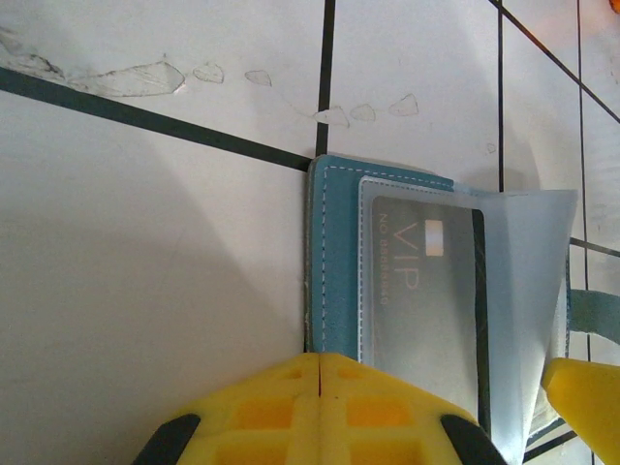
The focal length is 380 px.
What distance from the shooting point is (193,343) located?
8.0 centimetres

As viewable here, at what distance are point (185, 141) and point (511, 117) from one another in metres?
0.15

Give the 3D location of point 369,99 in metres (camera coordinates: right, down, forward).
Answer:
(0.019, -0.042, 0.117)

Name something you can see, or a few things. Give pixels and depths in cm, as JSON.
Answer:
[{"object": "card holder", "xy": [334, 252], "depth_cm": 9.7}]

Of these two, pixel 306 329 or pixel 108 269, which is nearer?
pixel 108 269

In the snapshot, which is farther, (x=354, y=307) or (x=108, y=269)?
(x=354, y=307)

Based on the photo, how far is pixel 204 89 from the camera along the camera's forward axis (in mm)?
85

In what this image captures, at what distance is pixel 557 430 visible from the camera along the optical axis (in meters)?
0.18

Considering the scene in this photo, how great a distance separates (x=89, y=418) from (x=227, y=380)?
2.7cm

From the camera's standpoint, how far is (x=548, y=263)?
0.14 metres

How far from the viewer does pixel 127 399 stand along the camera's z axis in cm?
7.2

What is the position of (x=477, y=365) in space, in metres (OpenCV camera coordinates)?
(0.055, 0.043, 0.124)

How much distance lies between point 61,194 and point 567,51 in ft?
0.88

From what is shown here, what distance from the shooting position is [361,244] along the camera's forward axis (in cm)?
10.1

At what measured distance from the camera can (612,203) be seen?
25.7cm

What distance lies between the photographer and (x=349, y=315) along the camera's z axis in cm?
9.8

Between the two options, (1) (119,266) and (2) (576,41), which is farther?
(2) (576,41)
